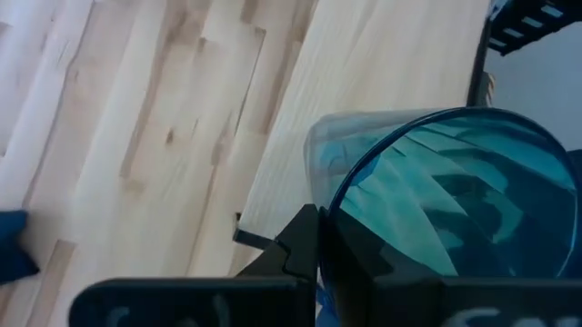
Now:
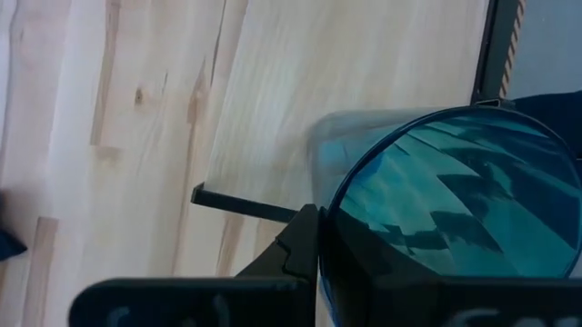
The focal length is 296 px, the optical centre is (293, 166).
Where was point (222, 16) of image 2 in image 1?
[251, 77]
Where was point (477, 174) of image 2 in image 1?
moved
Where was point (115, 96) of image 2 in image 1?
[148, 135]
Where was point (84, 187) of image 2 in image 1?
[106, 215]
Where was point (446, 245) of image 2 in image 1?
moved
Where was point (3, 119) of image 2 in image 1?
[43, 146]
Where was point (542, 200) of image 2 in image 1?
moved
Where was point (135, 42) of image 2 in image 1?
[173, 91]
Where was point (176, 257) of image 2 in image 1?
hidden
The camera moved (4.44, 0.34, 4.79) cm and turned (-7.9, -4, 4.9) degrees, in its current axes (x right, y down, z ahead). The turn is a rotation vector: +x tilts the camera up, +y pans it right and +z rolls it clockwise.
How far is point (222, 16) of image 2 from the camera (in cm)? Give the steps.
Same point in image 1: (251, 77)
Lens distortion: small
Without the rotation = (251, 77) rotated by (7.9, 4, -4.9) degrees = (261, 35)
Disparity in x = 261 - 222 = 39 px
Pixels from centre = 261 - 293 = -32 px
Depth = (focal length × move right - pixels from centre × move ahead) / disparity = (296 × 4.44 - (-32) × 4.79) / 39 = (1314.24 - (-153.28)) / 39 = 1467.52 / 39 = 37.6 cm
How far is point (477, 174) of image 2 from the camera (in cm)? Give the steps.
Same point in image 1: it moved, so can't triangulate
Depth by eye ≈ 13.2 cm
